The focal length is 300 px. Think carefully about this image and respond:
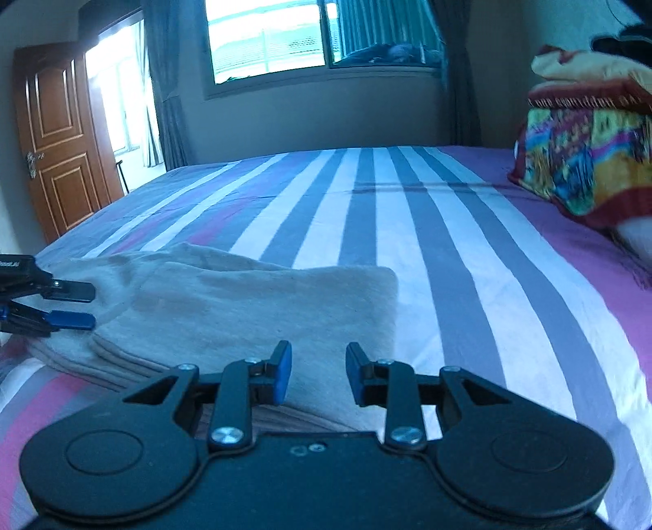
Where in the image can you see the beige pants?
[244, 301]

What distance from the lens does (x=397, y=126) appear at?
1688 mm

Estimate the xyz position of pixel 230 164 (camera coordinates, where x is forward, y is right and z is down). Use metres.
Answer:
(1.216, -0.378, -0.503)

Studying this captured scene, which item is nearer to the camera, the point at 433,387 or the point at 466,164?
the point at 433,387

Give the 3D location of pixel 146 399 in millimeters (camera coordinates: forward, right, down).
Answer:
(72, -48, 34)

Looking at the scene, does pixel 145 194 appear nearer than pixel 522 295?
No

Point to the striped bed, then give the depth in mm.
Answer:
(407, 228), 421 mm

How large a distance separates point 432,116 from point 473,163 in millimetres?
1091

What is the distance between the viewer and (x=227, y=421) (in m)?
0.062

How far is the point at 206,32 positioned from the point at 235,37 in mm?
231

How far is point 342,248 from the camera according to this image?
0.390 meters

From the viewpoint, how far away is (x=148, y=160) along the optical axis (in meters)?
3.203

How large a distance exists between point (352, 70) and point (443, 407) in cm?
203.8

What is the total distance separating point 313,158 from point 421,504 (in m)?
1.091

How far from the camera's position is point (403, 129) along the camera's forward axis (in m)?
1.690

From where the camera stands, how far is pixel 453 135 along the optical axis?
159.6 centimetres

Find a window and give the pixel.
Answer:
(270,36)

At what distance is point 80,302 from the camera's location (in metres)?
0.332

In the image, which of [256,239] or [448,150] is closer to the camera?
[256,239]

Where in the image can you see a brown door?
(56, 138)

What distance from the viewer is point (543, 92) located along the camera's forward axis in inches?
19.54
